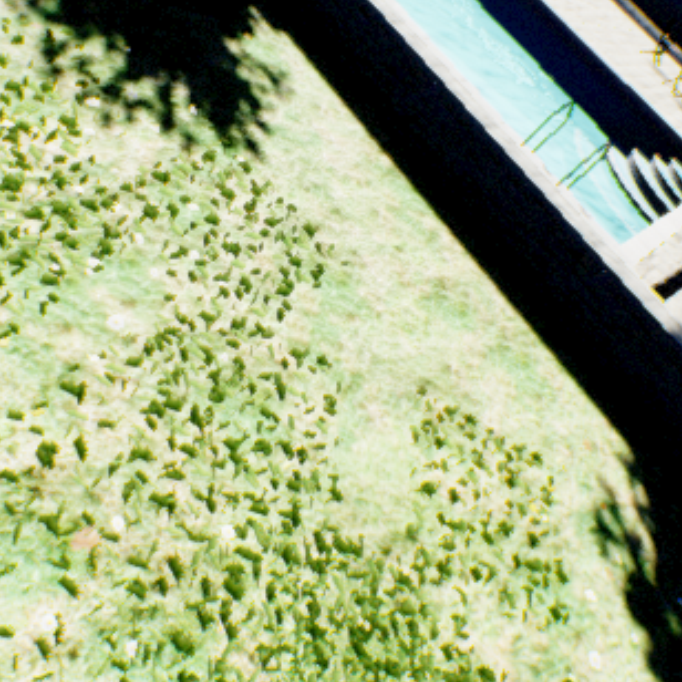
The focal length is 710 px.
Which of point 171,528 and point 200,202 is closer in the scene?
point 171,528

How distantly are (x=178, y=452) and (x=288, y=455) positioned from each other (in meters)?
0.70

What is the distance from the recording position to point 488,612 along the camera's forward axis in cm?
461

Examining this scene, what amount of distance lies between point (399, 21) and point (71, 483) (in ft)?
19.4

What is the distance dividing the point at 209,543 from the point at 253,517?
0.33m

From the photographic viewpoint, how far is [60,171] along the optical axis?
4335 millimetres

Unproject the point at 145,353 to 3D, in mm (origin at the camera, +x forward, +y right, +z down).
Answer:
(4068, -1143, 57)

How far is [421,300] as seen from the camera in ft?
19.9

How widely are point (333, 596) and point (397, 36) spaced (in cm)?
560

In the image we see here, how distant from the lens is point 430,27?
16439 mm

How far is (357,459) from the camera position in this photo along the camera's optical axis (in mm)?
4632

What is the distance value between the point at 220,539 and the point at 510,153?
4.85 meters

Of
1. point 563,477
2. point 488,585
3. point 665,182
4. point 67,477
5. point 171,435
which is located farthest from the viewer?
point 665,182

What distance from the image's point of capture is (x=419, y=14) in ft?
54.8

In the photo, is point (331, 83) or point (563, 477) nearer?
point (563, 477)

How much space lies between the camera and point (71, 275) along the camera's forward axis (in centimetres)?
404

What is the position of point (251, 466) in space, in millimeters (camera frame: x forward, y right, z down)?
(4050, -514, 673)

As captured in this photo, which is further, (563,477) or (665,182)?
(665,182)

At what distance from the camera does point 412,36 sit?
7.19 m

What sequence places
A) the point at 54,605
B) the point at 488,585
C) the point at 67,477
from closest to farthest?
the point at 54,605
the point at 67,477
the point at 488,585

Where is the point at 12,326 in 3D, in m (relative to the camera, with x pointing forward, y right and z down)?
(3.62, -1.73, -0.08)

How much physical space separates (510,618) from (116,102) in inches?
174

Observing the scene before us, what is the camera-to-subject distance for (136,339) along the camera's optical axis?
4.08m
